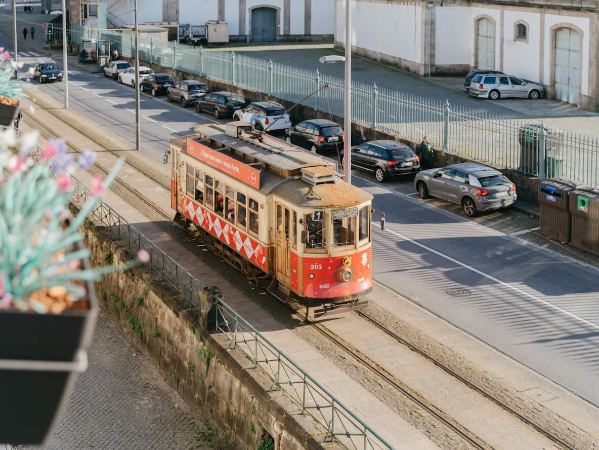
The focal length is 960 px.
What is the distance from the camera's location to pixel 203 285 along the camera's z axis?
22.1m

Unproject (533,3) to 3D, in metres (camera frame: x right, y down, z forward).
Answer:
(11.60, -10.98, 47.83)

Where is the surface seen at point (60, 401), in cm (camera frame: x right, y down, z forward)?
(-105, 78, 417)

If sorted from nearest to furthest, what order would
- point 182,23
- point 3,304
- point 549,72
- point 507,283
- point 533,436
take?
1. point 3,304
2. point 533,436
3. point 507,283
4. point 549,72
5. point 182,23

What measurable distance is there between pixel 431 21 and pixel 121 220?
32339 millimetres

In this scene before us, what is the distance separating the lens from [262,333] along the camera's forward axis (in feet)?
66.4

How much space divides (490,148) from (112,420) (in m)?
19.1

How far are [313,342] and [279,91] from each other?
2907 cm

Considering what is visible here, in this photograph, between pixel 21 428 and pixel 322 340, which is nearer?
pixel 21 428

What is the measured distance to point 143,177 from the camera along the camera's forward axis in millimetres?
34378

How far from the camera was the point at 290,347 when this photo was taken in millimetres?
19485

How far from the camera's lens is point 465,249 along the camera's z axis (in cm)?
2658

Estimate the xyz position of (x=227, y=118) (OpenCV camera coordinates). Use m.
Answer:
(-3.58, -5.33, 47.80)

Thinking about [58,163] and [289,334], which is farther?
[289,334]

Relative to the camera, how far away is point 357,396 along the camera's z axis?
17.3 metres

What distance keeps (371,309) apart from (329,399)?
5.18m

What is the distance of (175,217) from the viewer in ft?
90.9

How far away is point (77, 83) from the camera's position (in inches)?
2387

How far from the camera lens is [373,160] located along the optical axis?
34.9 meters

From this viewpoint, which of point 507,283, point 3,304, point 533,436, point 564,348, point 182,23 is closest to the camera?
point 3,304

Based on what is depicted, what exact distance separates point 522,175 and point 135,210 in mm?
12426

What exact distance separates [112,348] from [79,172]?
36.6ft

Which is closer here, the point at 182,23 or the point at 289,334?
the point at 289,334
